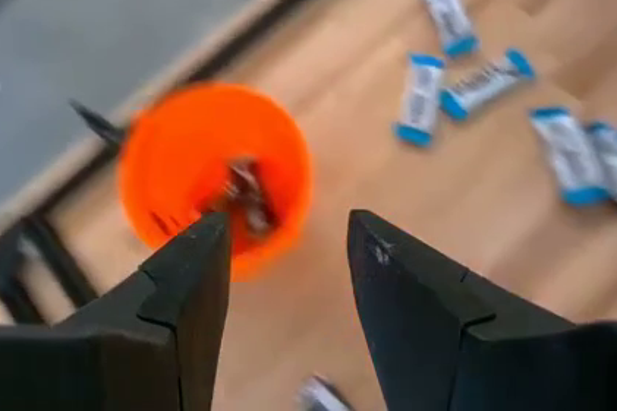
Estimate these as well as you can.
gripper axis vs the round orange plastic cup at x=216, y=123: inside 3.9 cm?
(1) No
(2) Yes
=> (1)
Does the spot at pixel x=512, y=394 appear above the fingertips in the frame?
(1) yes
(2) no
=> (2)
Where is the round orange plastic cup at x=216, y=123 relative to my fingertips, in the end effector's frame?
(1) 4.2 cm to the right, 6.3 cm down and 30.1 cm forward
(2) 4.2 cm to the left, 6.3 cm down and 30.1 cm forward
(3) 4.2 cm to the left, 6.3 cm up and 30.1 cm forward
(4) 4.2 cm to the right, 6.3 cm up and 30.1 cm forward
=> (2)
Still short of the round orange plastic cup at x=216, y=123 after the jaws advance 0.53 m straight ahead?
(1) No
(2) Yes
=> (1)
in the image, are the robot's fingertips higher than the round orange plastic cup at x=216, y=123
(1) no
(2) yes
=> (1)
